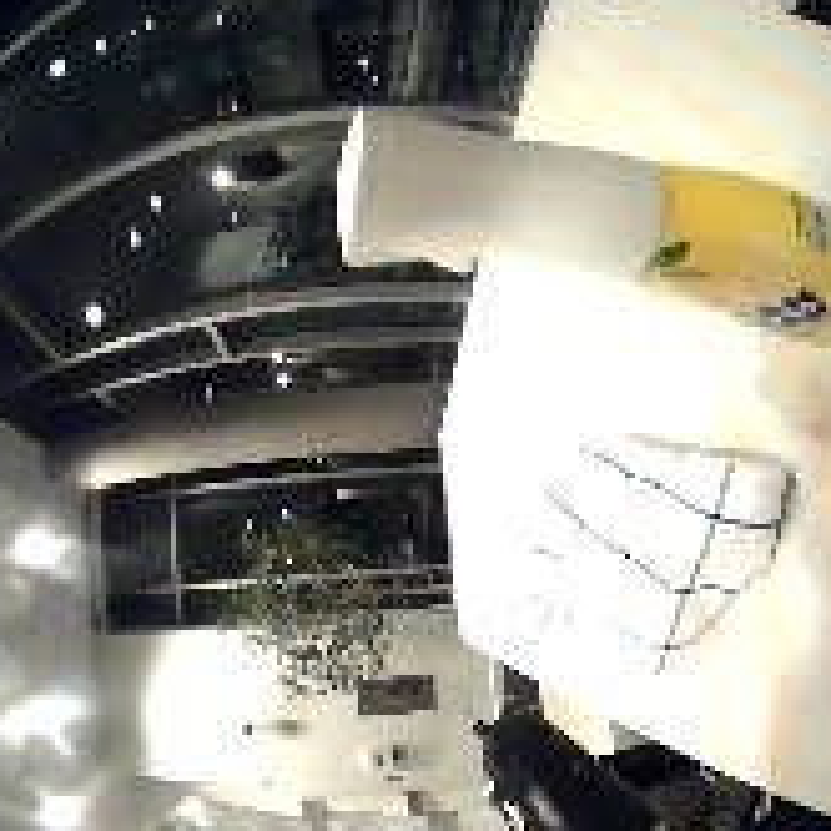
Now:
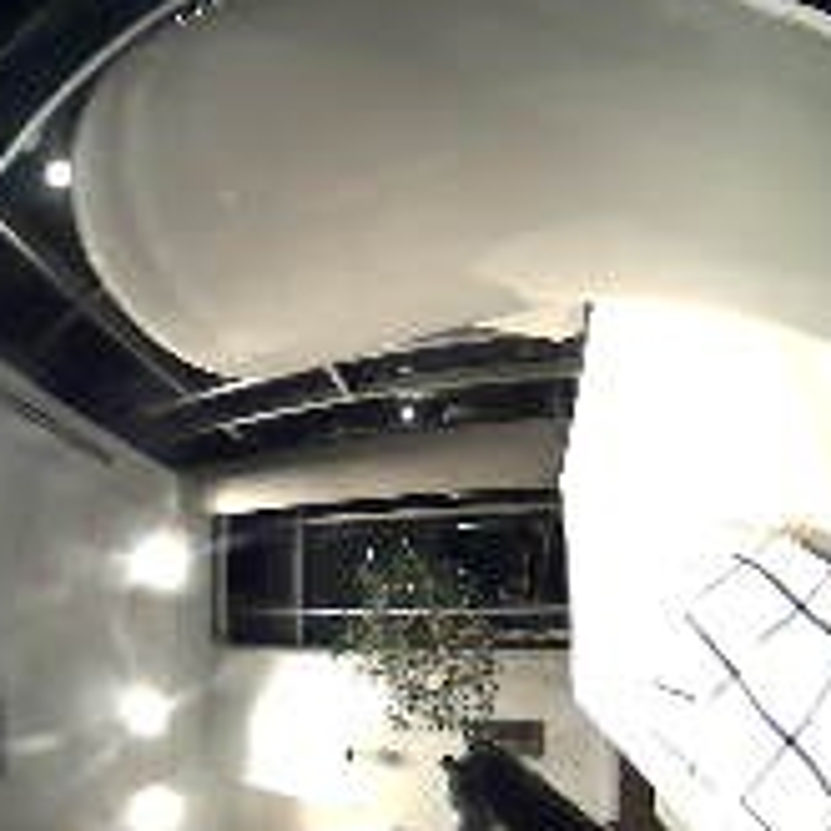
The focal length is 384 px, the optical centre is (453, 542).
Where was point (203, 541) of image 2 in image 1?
[77, 519]
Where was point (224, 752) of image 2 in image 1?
[121, 744]
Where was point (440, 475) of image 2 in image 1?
[316, 440]
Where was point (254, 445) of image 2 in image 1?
[125, 412]
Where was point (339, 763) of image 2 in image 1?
[239, 739]
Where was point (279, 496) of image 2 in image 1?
[152, 466]
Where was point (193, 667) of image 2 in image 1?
[79, 657]
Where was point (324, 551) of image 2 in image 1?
[200, 523]
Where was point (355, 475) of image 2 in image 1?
[228, 442]
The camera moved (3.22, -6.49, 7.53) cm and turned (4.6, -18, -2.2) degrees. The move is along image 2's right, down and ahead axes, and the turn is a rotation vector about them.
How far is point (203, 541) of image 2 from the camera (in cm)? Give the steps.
In image 1: (77, 519)
Lens distortion: too large to triangulate
Depth ≈ 351.4 cm
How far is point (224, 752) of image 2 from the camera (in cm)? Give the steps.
In image 1: (121, 744)
Lens distortion: too large to triangulate
Depth ≈ 311.5 cm
